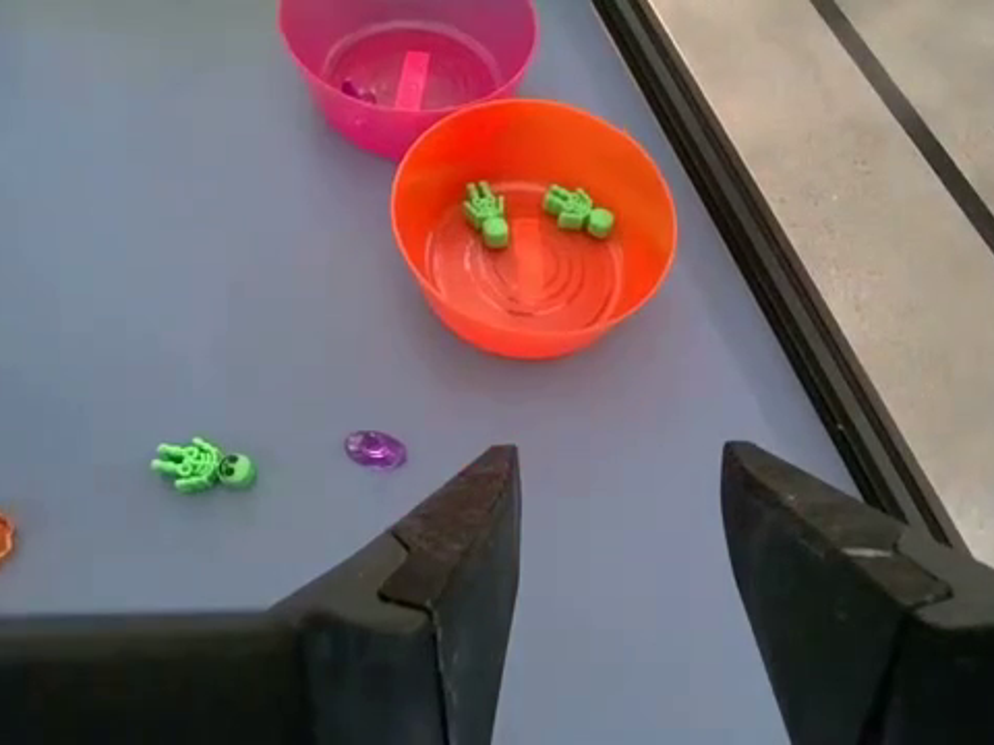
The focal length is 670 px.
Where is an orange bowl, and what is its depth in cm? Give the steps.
Position in the image: (531, 296)
Endpoints: (461, 112), (605, 329)
Span in the image = sqrt((605 - 461)^2 + (329 - 112)^2) = 260 px
Physical span ≈ 11.4 cm
Depth = focal length * physical span / span in the image = 670 * 11.4 / 260 = 29.4 cm
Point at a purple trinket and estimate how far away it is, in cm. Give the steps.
Position in the image: (375, 448)
Endpoints: (346, 450), (406, 450)
Span in the image = 406 - 346 = 60 px
Physical span ≈ 2.4 cm
Depth = focal length * physical span / span in the image = 670 * 2.4 / 60 = 26.8 cm
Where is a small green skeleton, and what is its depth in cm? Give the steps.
Position in the image: (195, 464)
Endpoints: (154, 469), (249, 459)
Span in the image = sqrt((249 - 154)^2 + (469 - 459)^2) = 96 px
Physical span ≈ 3.4 cm
Depth = focal length * physical span / span in the image = 670 * 3.4 / 96 = 23.7 cm
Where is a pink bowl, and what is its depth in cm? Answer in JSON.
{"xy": [402, 61], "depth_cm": 35.2}
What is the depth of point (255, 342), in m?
0.280
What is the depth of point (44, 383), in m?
0.259
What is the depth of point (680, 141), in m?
0.358
